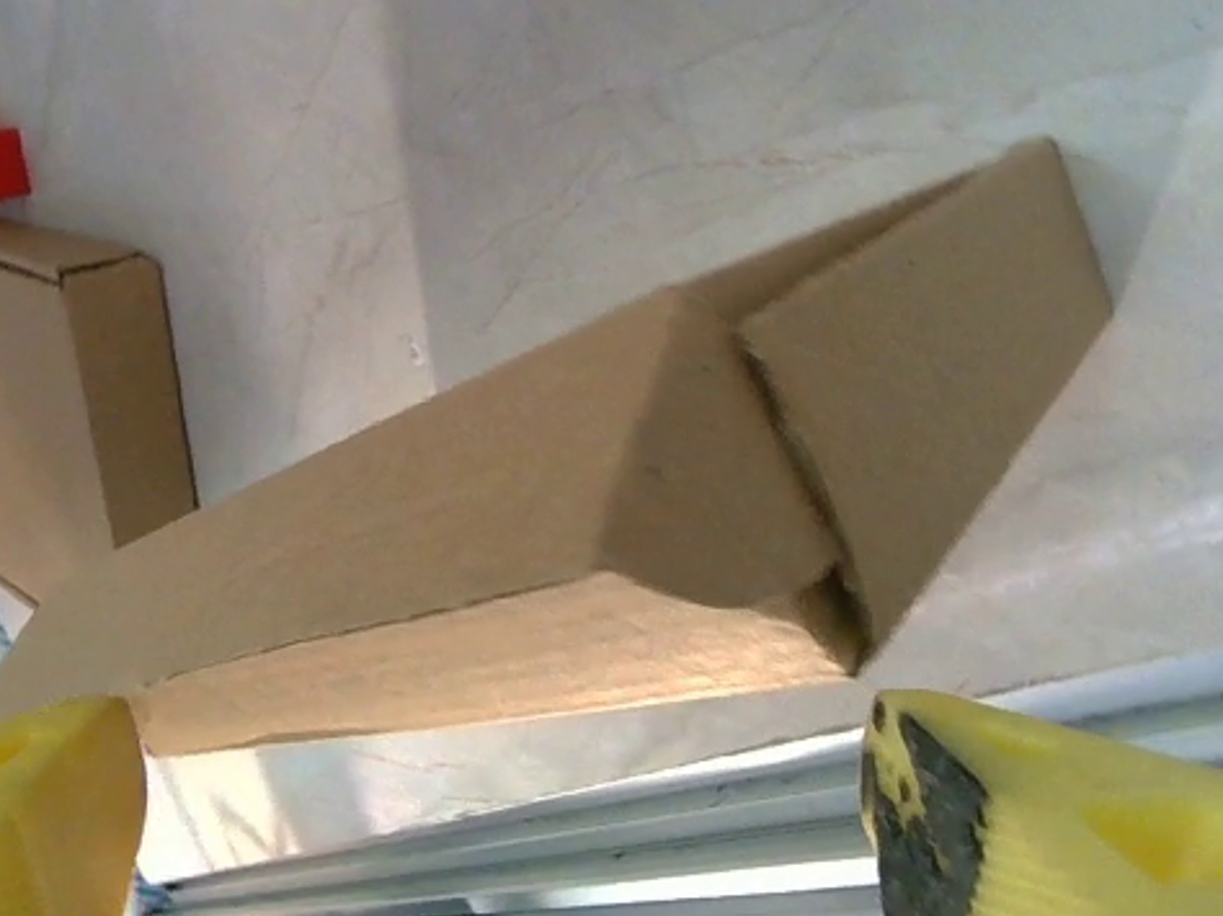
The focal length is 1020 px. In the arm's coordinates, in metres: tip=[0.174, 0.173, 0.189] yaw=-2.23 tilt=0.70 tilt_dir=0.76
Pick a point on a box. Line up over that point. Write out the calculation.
Box: at (703, 496)
Where the gripper would land: (625, 636)
Gap right in the picture ~ 0.004 m
Gap up in the picture ~ 0.014 m
Picture right, in the arm's axes = (cos(yaw), sin(yaw)) = (cos(-2.23), sin(-2.23)) = (-0.612, -0.790)
Picture up, in the arm's axes = (-sin(yaw), cos(yaw)) = (0.790, -0.612)
Move = gap right * picture right + gap up * picture up = 0.004 * (-0.612, -0.790) + 0.014 * (0.790, -0.612) = (0.009, -0.012) m
Target = tip + move = (0.174, 0.173) + (0.009, -0.012) = (0.183, 0.161) m
Length of the move = sqrt(0.009**2 + (-0.012)**2) = 0.015 m
Lined up before the move (within 0.02 m)? 0.015 < 0.02, so yes
